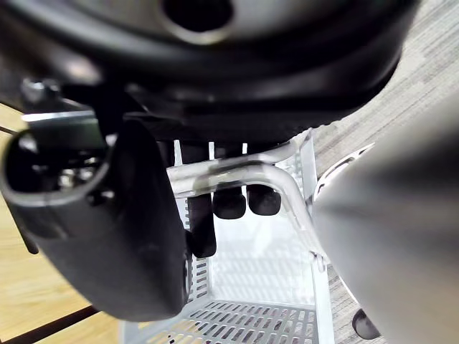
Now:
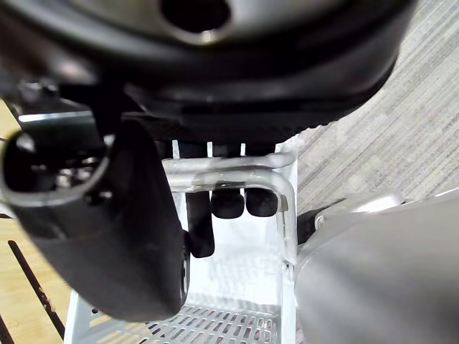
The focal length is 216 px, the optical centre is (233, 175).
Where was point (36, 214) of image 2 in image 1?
on the gripper
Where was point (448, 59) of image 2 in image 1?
out of view
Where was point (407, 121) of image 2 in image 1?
[441, 93]
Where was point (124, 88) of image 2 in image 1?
on the gripper
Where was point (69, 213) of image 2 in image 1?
on the gripper
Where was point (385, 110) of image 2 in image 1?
[421, 80]
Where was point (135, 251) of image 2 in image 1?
on the gripper
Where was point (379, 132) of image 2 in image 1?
[411, 102]
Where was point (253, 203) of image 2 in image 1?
on the gripper
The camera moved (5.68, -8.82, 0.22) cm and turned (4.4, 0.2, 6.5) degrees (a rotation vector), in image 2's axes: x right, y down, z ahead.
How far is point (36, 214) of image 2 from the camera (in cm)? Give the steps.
Same point in image 1: it moves with the camera, so can't triangulate
Depth by eye ≈ 4.4 cm
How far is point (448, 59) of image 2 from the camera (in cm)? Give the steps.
Same point in image 1: out of view, so can't triangulate
Depth by eye ≈ 57.0 cm
